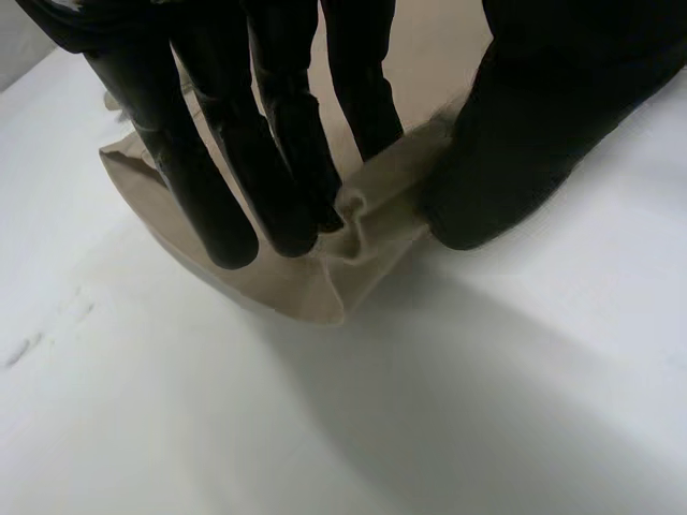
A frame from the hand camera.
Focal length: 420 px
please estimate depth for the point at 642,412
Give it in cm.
roughly 13.4 cm
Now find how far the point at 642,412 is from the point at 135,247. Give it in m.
roughly 0.272 m
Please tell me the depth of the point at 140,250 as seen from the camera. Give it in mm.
roughly 264 mm
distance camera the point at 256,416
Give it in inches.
roughly 6.9 in
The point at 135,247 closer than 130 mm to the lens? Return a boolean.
false
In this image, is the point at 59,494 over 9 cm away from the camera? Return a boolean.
true
